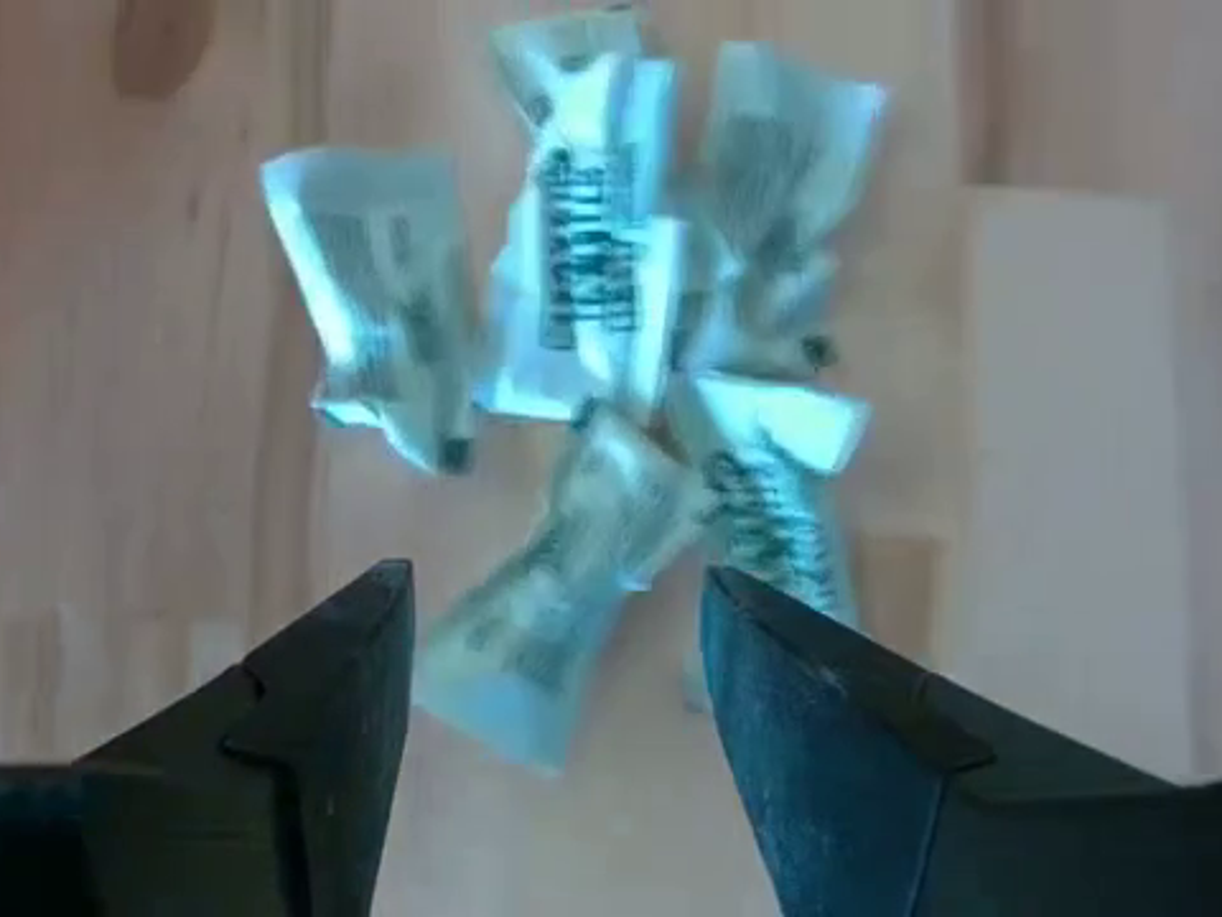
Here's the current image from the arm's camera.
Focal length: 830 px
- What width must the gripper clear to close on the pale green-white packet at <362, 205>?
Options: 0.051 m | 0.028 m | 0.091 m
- 0.028 m
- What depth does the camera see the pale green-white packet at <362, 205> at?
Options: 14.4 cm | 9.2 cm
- 14.4 cm
